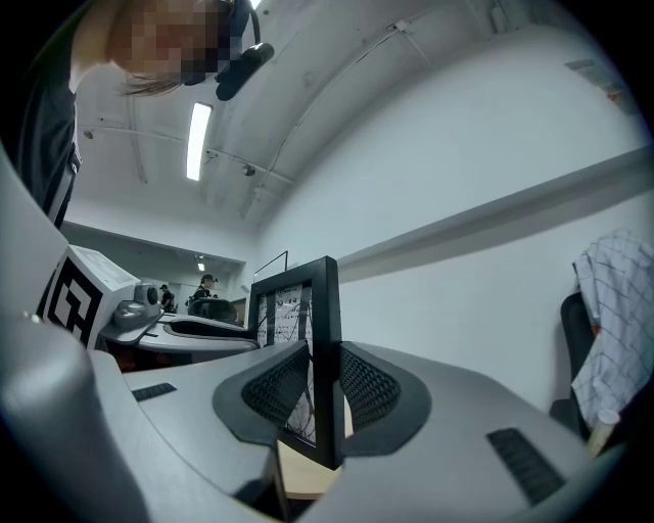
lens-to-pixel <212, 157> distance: 70.9 inches.
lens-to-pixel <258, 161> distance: 81.5 inches.
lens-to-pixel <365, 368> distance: 2.9 inches.
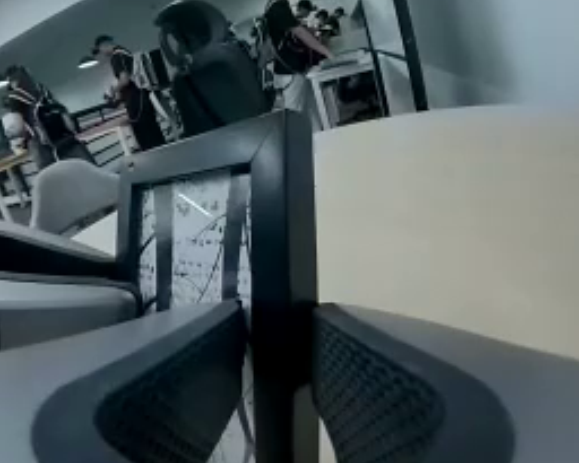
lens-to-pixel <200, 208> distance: 5.1 inches.
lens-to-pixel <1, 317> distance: 4.3 inches.
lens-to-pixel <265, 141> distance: 4.4 inches.
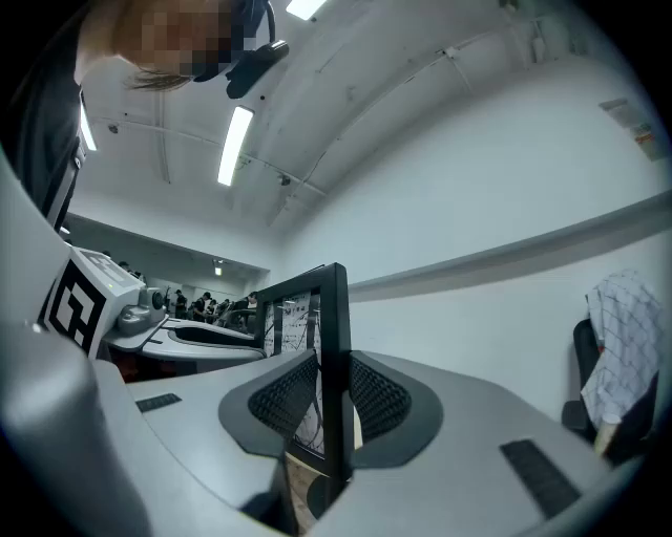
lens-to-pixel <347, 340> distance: 4.1 inches.
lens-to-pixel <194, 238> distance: 94.6 inches.
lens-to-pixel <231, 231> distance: 114.8 inches.
